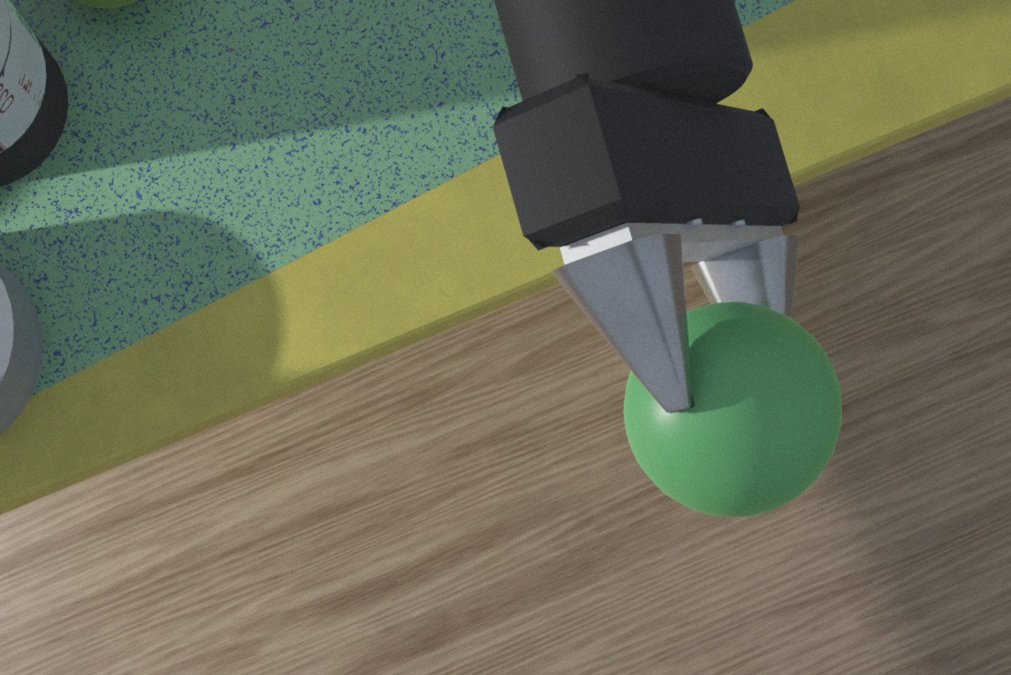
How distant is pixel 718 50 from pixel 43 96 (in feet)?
1.305

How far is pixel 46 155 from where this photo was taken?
75.1cm

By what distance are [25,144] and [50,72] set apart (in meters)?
0.038

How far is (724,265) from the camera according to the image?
49.8cm

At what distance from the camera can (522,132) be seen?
415 millimetres

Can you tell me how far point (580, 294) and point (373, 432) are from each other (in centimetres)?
98.3

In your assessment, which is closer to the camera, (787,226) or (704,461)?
(704,461)

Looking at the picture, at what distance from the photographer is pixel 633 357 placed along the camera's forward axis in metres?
0.425

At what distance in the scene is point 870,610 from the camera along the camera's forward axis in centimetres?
136.9

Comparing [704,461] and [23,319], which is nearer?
[704,461]

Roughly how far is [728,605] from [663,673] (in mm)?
87

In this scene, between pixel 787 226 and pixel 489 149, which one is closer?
pixel 489 149

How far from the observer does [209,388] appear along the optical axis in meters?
0.736

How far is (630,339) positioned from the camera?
423 mm

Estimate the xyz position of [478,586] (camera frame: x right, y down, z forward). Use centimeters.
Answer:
(-2.5, 22.8, 136.6)

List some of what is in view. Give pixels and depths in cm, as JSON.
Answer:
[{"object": "ball", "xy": [741, 414], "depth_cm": 42.8}]

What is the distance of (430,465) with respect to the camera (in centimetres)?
138.4

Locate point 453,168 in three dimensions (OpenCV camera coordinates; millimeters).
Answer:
(-26, -86, 757)
